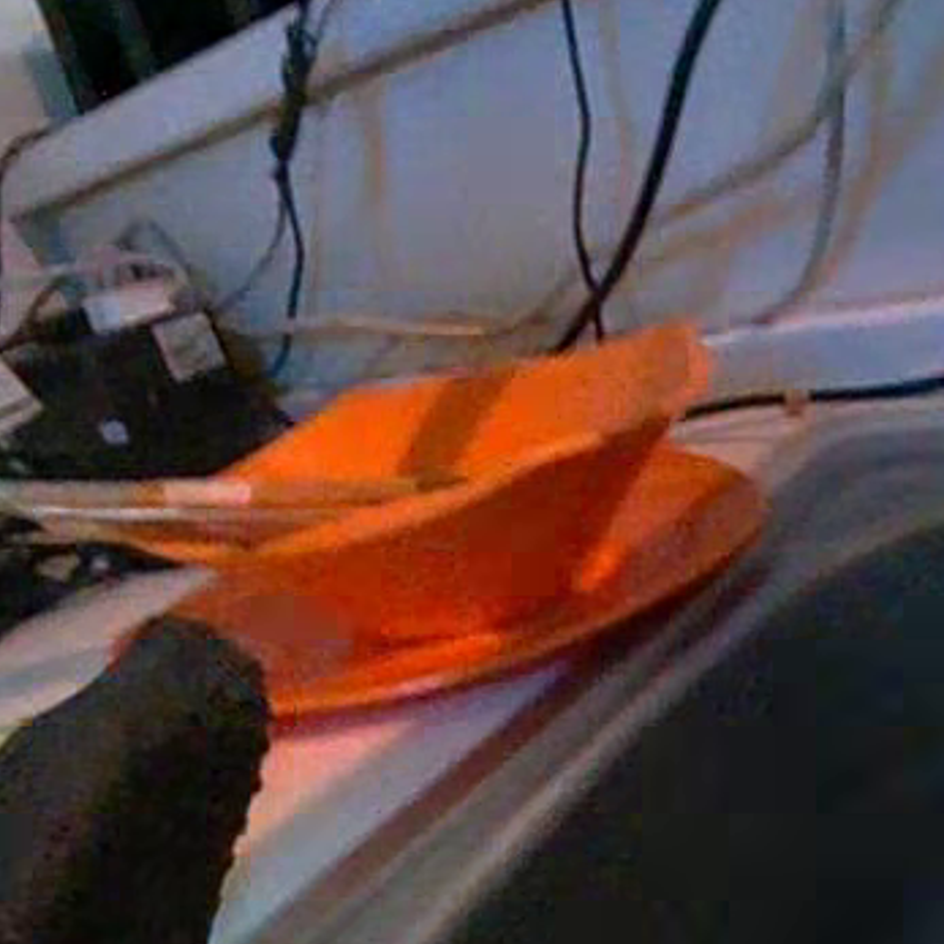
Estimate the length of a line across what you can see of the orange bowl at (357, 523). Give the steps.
Actual size: about 12.6 cm
Edges: (202, 557), (644, 463)
Size in pixels = sqrt((644 - 202)^2 + (557 - 463)^2) = 452 px
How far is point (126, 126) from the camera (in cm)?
66.9
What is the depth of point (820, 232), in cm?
44.0
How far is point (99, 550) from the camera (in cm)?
54.0
